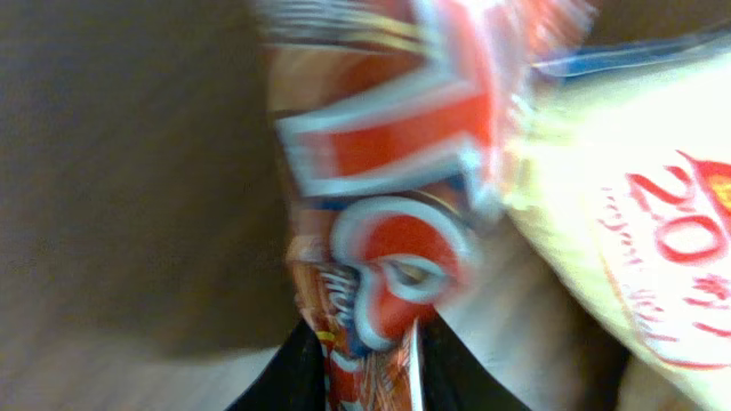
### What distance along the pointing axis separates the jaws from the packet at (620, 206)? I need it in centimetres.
3.7 centimetres more.

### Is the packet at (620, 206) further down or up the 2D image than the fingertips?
In the 2D image, the packet at (620, 206) appears further up.

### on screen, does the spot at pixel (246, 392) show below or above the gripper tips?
In the camera image, the spot at pixel (246, 392) is below the gripper tips.

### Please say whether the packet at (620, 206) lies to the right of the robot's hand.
yes

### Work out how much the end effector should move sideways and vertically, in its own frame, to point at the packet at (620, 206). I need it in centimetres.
The gripper should go 8.4 centimetres to the right and 2.1 centimetres up.

